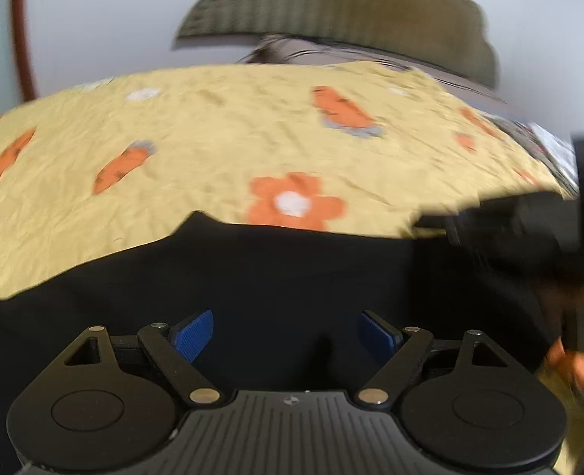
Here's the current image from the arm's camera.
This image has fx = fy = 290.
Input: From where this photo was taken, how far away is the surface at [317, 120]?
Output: The distance from the camera to the surface at [317, 120] is 40.3 centimeters.
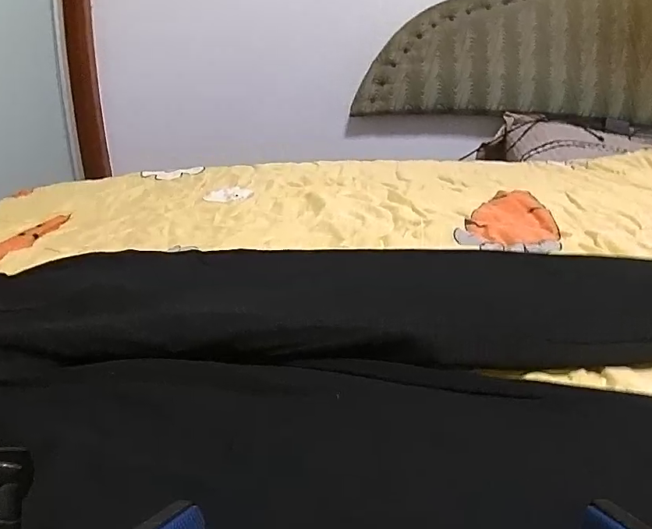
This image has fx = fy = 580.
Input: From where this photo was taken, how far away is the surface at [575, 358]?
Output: The distance from the camera to the surface at [575, 358] is 33.2 centimeters.
